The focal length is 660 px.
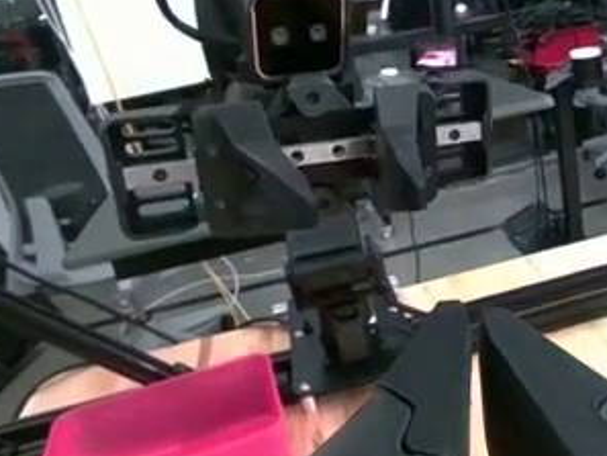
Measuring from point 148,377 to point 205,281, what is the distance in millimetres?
2510

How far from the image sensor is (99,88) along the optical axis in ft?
10.759

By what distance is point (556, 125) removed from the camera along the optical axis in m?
2.546

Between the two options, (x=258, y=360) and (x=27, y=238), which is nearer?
(x=258, y=360)

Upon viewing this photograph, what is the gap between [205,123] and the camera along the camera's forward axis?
0.960 feet

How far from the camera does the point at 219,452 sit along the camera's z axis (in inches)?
20.05

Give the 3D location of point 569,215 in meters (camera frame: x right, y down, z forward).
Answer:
(1.122, -0.051, 2.652)

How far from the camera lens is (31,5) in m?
3.442

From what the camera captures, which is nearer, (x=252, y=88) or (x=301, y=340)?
(x=252, y=88)

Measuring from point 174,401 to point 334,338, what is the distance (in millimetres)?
154

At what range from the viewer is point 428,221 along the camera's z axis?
10.884 feet

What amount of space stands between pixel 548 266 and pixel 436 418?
763 millimetres

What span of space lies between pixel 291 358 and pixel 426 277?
2.128 metres

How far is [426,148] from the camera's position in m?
0.319

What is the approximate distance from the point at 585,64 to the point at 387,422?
2488 mm

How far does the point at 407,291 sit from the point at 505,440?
2.416 feet

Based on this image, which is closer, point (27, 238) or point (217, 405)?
point (217, 405)

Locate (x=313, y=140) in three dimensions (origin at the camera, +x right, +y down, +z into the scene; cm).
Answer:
(0.6, -4.3, 32.6)

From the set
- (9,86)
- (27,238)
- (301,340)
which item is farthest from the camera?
(27,238)

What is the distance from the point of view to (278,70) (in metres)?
0.330

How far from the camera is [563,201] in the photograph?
2674 mm

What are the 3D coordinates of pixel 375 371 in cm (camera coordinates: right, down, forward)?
(7.2, 13.9, 64.4)

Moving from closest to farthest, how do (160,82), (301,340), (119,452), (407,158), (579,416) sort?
(579,416), (407,158), (119,452), (301,340), (160,82)
